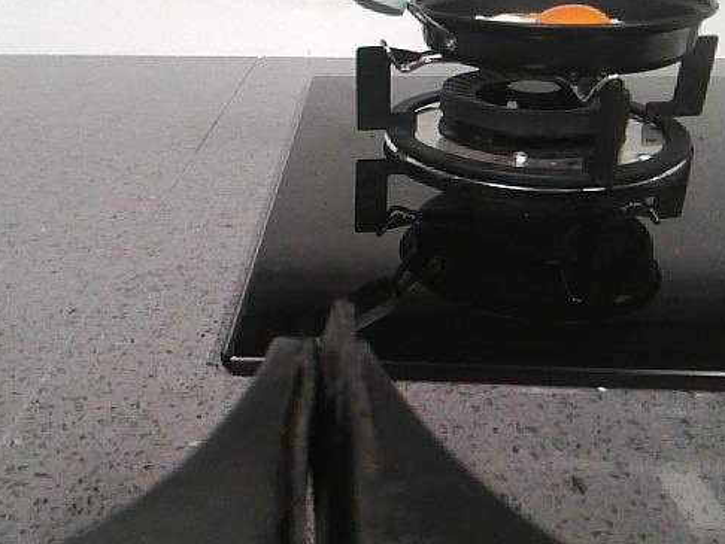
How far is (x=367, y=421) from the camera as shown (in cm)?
9.2

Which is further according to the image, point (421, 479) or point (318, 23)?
point (318, 23)

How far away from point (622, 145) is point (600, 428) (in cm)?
23.6

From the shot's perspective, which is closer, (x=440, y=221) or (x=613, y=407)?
(x=613, y=407)

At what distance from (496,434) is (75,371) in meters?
0.142

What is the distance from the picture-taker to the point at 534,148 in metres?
0.400

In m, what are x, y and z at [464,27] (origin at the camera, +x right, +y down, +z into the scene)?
(0.051, -0.123, 0.363)

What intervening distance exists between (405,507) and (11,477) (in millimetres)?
175

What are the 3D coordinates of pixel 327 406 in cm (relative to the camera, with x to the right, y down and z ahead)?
(-0.5, 2.0, 11.1)

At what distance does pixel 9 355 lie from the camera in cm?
26.0

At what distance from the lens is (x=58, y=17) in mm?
677

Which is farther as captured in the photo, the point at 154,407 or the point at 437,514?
the point at 154,407

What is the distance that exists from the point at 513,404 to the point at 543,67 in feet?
0.597

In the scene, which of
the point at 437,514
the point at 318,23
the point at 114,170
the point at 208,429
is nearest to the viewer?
the point at 437,514

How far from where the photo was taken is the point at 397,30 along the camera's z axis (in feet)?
2.252

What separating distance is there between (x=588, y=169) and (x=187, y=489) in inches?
13.66

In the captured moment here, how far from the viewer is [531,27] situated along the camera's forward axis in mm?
341

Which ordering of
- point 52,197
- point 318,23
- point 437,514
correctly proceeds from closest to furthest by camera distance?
point 437,514, point 52,197, point 318,23

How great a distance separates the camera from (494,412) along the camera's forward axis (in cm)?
23.8

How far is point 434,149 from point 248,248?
134 mm

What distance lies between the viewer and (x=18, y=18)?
2.222ft

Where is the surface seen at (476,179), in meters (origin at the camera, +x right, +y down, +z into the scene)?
(0.060, -0.049, 0.388)

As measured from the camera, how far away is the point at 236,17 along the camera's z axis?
0.678m
